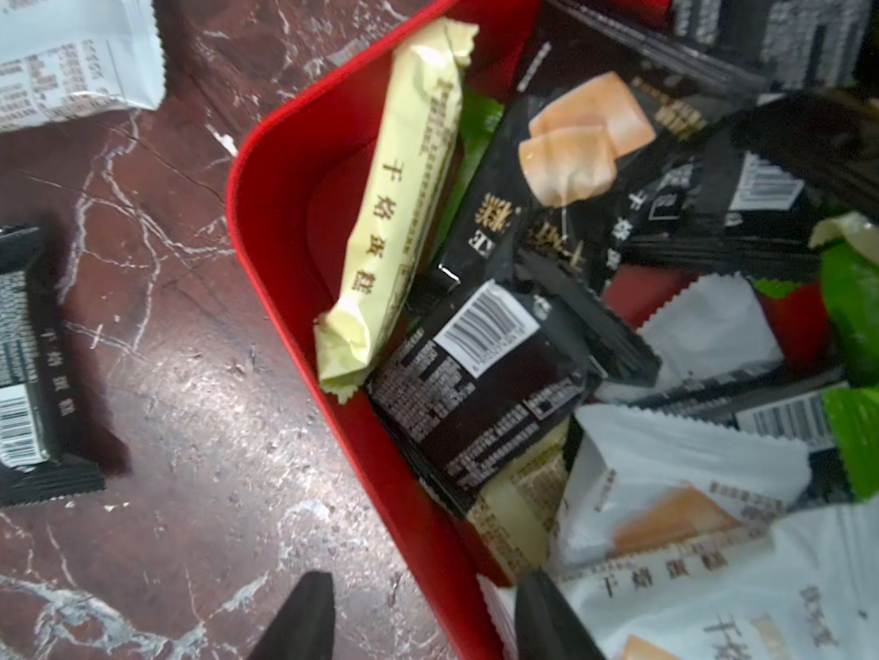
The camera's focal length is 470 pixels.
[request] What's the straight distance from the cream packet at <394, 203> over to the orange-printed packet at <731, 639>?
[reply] 4.6 in
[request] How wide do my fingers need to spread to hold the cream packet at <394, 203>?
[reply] 0.7 in
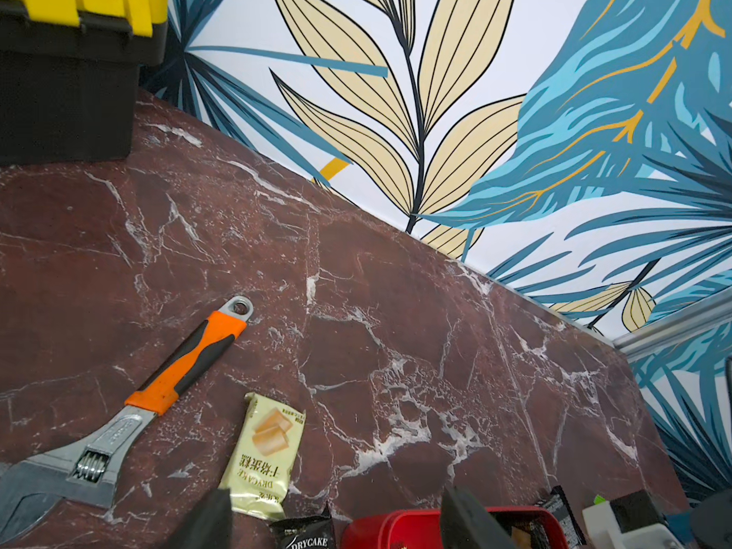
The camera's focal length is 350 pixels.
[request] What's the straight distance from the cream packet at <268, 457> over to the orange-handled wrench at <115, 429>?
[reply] 4.0 in
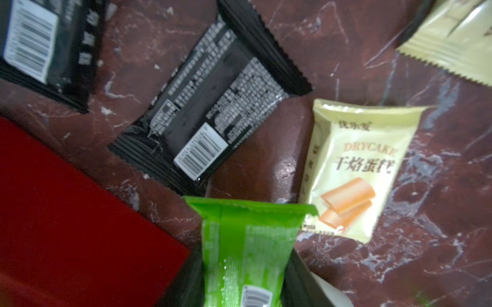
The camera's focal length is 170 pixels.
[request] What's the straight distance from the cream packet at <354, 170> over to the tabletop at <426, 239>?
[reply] 3.8 in
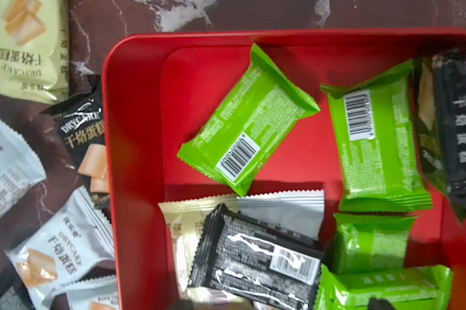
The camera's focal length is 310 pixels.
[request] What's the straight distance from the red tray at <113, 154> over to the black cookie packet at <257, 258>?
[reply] 3.8 in
